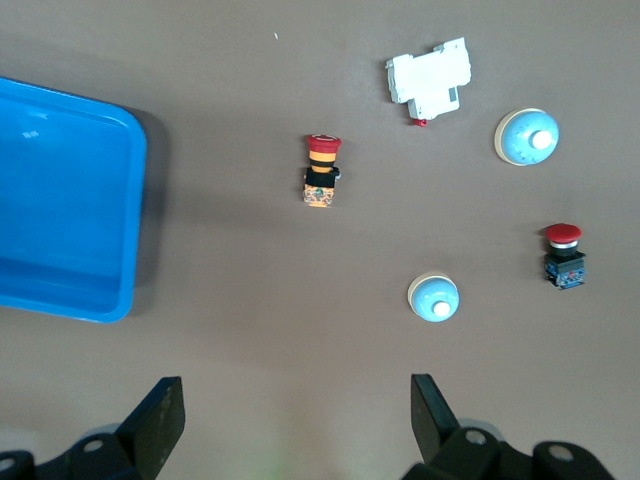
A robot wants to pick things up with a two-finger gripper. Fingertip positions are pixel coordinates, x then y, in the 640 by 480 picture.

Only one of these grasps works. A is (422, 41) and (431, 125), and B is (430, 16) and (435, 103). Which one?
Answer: A

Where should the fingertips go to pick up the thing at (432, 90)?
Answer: [[425, 129], [426, 41]]

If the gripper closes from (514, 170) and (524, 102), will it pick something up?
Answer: Yes

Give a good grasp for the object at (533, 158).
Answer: [[511, 172], [536, 99]]

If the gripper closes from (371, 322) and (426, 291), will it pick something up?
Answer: No

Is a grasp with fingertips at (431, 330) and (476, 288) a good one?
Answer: No

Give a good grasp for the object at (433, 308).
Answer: [[405, 310], [460, 278]]

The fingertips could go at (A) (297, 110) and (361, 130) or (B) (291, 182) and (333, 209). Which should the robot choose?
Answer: B

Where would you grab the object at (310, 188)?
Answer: [[297, 167], [348, 172]]

